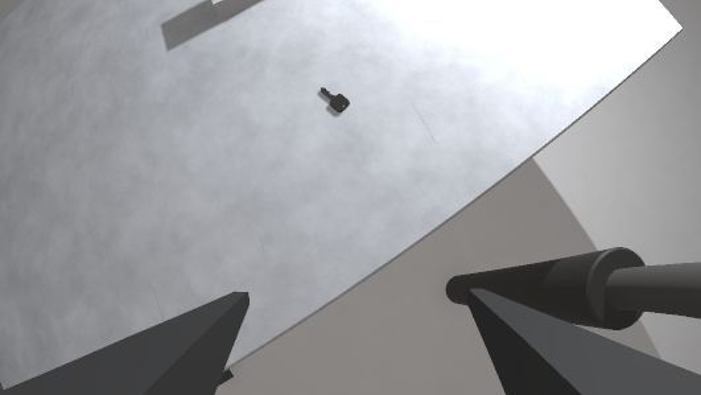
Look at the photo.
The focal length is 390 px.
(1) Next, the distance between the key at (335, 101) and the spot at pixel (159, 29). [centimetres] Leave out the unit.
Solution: 28.6
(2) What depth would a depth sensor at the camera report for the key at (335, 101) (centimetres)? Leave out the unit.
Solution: 42.5
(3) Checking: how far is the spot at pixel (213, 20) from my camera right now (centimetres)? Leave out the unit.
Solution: 46.8
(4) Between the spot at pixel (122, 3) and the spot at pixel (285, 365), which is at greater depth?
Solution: spot at pixel (285, 365)
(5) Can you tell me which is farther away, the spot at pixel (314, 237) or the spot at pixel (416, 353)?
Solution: spot at pixel (416, 353)
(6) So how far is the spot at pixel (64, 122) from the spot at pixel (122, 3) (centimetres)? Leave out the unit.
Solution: 20.6
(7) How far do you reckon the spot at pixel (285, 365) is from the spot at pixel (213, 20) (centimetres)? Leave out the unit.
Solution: 102.6
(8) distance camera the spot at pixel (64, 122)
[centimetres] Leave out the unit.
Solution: 45.3
